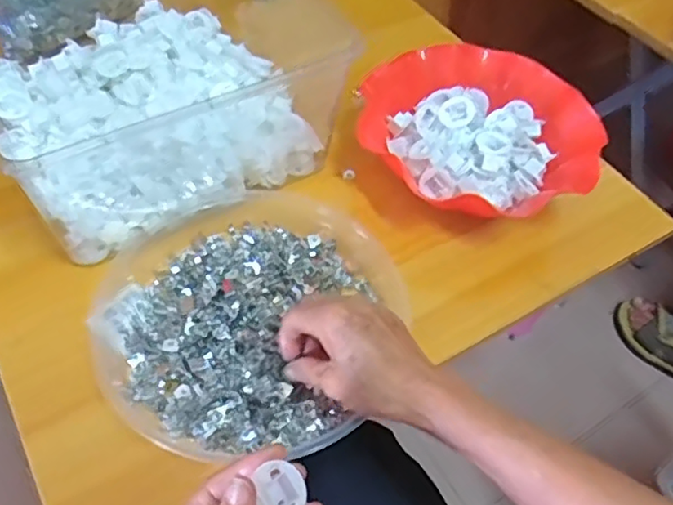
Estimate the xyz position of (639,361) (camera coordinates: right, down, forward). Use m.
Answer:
(0.536, 0.193, 1.087)

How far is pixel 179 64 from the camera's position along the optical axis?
2.030 ft

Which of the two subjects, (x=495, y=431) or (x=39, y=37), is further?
(x=39, y=37)

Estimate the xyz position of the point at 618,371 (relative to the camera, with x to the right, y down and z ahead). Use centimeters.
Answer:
(50.3, 21.2, 109.7)

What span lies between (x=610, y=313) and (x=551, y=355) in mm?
141

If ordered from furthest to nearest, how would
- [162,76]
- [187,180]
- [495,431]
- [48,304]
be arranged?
[162,76] → [187,180] → [48,304] → [495,431]

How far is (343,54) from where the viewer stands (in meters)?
0.508

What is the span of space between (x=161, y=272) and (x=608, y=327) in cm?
89.2

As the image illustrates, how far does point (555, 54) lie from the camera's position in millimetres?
1619

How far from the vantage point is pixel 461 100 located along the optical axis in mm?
583

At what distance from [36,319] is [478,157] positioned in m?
0.402

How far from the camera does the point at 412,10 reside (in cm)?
79.9

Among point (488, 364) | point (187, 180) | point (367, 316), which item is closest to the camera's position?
point (367, 316)

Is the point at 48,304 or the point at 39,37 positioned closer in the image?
the point at 48,304

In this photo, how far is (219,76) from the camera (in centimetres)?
61.9

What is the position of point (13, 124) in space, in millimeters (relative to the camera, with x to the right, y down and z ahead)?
(-293, -116, 557)

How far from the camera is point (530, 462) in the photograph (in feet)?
1.161

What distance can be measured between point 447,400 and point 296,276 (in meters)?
0.192

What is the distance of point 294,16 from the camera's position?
664 mm

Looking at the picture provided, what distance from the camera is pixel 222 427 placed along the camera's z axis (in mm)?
438

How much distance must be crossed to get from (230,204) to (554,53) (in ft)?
4.421

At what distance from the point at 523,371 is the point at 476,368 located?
0.281 feet

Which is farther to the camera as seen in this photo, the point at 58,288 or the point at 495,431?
the point at 58,288
